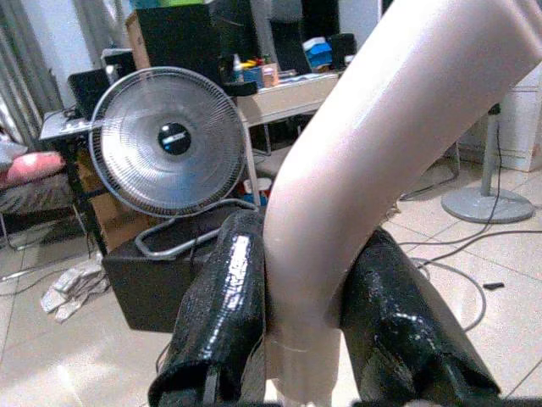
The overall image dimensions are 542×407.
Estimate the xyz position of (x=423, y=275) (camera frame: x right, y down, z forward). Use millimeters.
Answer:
(30, 15, 67)

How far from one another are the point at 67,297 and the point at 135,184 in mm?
650

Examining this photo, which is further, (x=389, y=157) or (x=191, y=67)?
(x=191, y=67)

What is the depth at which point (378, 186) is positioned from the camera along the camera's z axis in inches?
2.44

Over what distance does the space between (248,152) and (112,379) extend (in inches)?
32.78

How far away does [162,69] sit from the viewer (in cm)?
92.8

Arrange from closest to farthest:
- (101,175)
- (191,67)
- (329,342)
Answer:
(329,342) → (101,175) → (191,67)

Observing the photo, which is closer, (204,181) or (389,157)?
(389,157)

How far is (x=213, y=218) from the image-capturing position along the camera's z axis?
3.590 ft

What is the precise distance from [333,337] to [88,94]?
134.0cm

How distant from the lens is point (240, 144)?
1.03 m

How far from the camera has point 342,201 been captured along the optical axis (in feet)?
0.20

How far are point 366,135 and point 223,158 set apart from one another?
0.96 meters

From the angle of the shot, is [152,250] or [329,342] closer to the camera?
[329,342]

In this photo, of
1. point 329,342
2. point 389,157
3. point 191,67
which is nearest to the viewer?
point 389,157

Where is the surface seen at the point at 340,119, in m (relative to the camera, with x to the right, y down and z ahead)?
(0.013, -0.015, 0.062)

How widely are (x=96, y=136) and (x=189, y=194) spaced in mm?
282

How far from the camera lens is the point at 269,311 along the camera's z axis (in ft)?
0.25

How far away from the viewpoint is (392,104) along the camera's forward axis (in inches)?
2.29

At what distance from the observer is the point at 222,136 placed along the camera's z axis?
1.00 m

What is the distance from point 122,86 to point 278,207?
3.169ft

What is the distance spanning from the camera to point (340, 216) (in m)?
0.06

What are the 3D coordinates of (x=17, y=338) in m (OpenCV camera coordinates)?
(-0.844, 0.460, 1.142)
